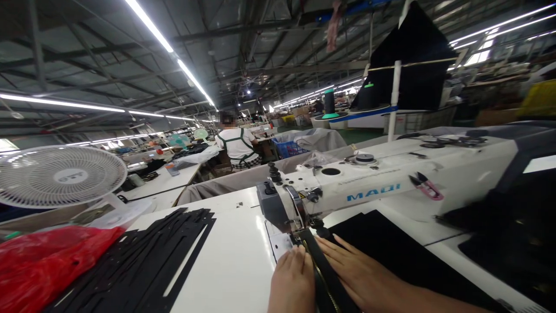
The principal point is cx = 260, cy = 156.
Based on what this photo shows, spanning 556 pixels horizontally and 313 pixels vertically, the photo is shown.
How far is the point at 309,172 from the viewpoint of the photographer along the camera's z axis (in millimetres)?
257

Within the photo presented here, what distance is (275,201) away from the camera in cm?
21.6

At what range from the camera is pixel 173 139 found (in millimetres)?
2433

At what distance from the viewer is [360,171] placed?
229 mm

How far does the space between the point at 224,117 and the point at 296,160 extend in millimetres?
1010

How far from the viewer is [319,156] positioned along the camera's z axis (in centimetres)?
100.3

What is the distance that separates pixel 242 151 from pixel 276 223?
52.09 inches

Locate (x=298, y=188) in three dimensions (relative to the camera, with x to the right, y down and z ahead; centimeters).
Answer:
(6.2, 6.8, 21.9)

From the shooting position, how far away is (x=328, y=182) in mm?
221

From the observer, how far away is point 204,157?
4.977 feet

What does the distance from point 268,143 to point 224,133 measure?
98.5 cm

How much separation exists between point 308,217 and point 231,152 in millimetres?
1374

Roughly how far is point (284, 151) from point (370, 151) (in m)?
1.238

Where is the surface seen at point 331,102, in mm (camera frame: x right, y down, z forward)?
(267, -268, 509)

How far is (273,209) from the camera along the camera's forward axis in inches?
8.63

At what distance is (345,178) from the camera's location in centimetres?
22.3

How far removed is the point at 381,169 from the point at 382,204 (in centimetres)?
24.3

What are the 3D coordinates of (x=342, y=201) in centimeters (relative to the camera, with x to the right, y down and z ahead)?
(13.8, 10.1, 22.8)
